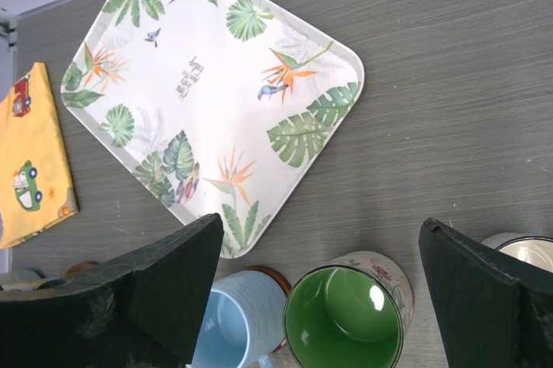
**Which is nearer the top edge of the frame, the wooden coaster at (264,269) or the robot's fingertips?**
The robot's fingertips.

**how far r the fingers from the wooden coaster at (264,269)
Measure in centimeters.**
29.8 cm.

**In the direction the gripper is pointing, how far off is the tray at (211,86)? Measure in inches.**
12.8 in.

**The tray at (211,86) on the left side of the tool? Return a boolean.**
True

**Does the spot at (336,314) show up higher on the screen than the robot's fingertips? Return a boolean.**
False.

